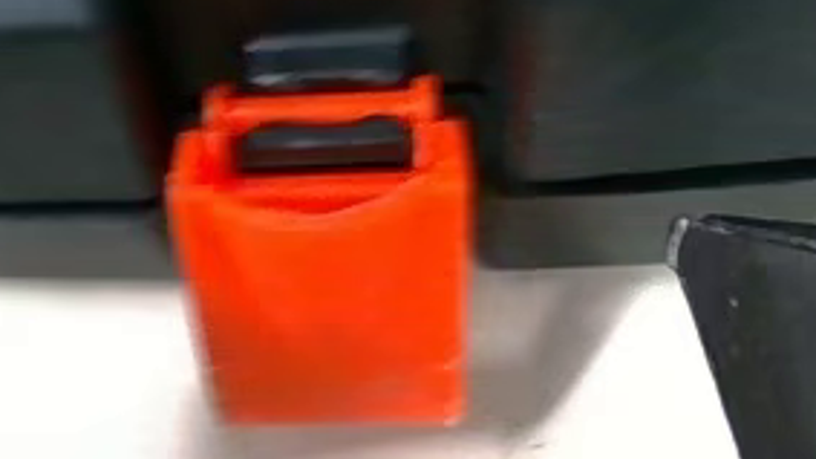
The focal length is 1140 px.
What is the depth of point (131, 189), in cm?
12.4
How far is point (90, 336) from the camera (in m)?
0.142
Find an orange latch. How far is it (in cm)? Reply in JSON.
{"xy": [318, 261], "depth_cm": 11.0}
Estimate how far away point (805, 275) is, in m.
0.084
